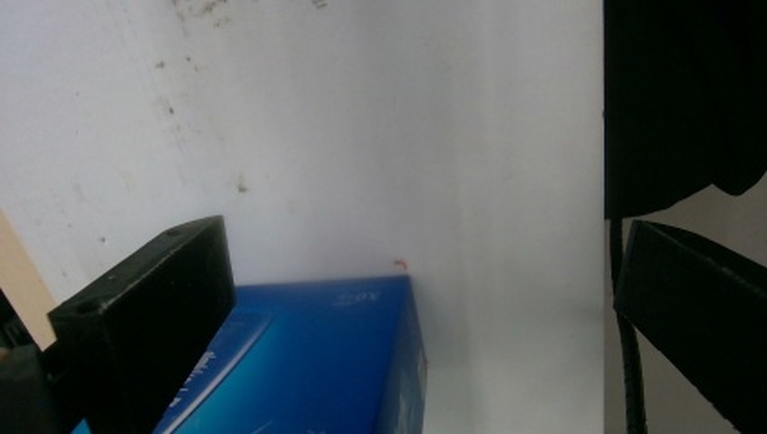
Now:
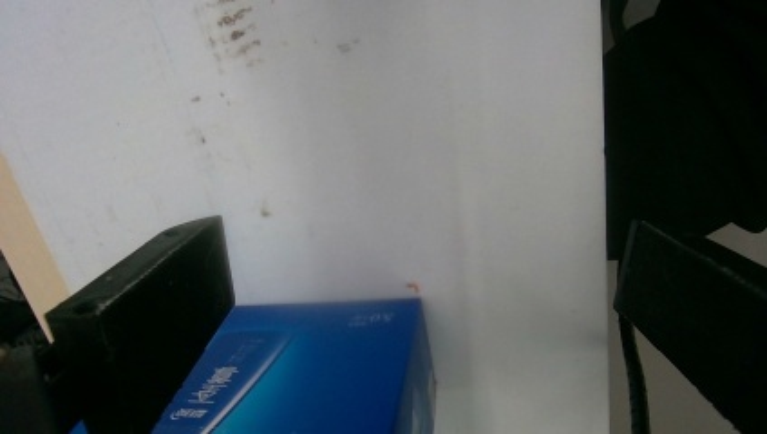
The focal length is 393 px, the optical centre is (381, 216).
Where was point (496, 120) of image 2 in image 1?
[487, 82]
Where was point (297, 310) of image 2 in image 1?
[280, 290]
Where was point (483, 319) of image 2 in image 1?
[475, 296]
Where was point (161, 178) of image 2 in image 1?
[129, 153]
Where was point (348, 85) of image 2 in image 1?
[325, 46]
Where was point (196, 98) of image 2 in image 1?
[160, 63]
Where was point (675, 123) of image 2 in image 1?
[678, 87]
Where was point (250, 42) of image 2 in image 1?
[216, 1]
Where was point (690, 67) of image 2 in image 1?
[696, 25]
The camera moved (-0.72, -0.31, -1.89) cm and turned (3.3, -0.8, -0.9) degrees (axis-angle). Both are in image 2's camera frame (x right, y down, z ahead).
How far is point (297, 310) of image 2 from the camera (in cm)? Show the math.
Same point in image 1: (280, 290)
Lens distortion: small
With the camera's turn undone = (280, 290) rotated by (-3.3, 0.8, 0.9) degrees = (283, 312)
Disparity in x = 283 - 297 = -14 px
Pixels from centre = 283 - 381 = -98 px
Depth = (focal length × move right - pixels from centre × move ahead) / disparity = (393 × (-0.72) - (-98) × (-1.89)) / (-14) = (-282.96 - 185.22) / (-14) = -468.18 / (-14) = 33.4 cm
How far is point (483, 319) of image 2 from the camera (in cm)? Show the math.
Same point in image 1: (475, 296)
Lens distortion: small
With the camera's turn undone = (475, 296) rotated by (-3.3, 0.8, 0.9) degrees = (481, 322)
Disparity in y = 322 - 319 = 3 px, too small to triangulate
Depth ≈ 31.1 cm
